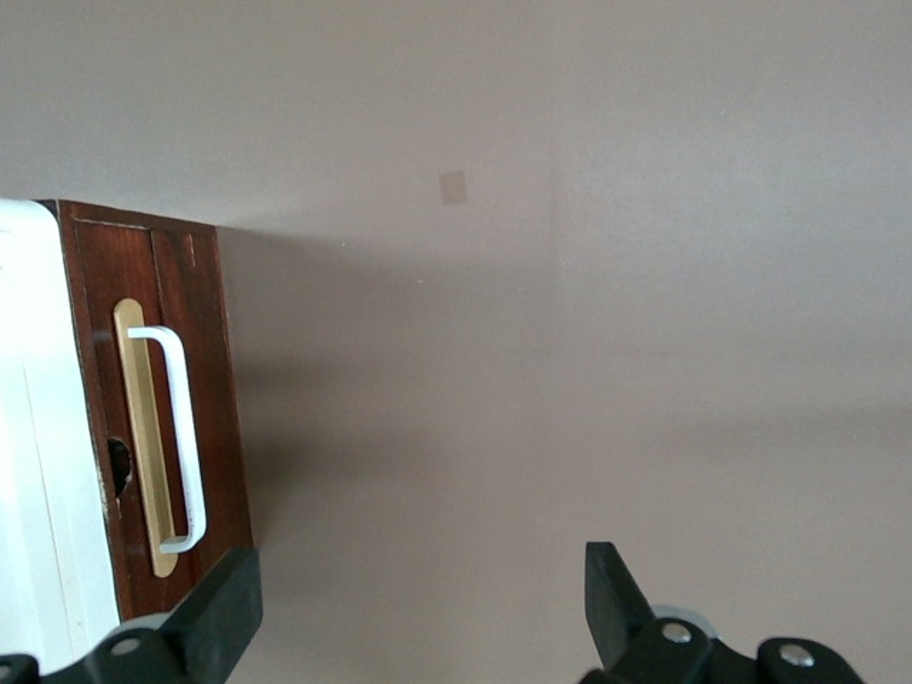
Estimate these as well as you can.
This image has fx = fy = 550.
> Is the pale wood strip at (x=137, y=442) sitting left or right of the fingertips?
Hmm, left.
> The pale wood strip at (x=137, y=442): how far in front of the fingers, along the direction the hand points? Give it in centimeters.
Something like 22.2cm.
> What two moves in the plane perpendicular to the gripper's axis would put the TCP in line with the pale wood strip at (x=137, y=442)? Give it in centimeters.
It's 21.6cm to the left and 5.1cm down.
